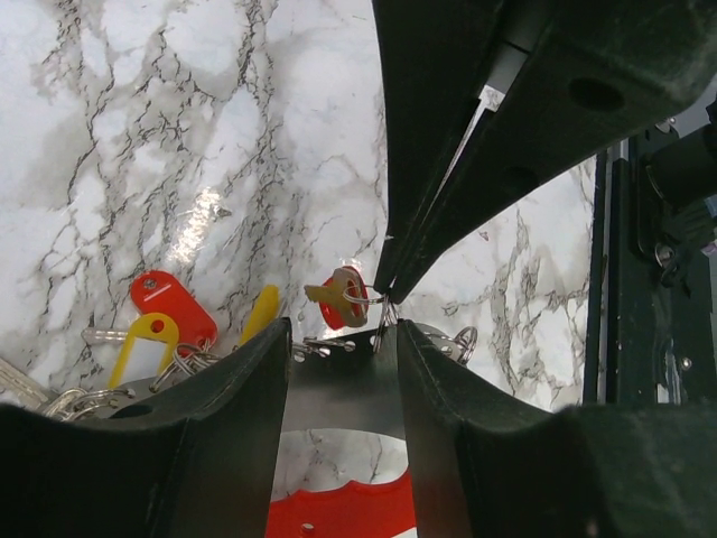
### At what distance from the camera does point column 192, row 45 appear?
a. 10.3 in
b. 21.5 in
a

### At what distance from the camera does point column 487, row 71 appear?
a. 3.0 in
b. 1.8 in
a

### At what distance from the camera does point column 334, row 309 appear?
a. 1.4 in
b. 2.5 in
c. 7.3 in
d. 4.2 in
c

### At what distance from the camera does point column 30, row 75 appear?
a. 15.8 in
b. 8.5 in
b

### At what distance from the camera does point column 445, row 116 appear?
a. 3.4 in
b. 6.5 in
a

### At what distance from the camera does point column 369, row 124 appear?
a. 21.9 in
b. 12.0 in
b

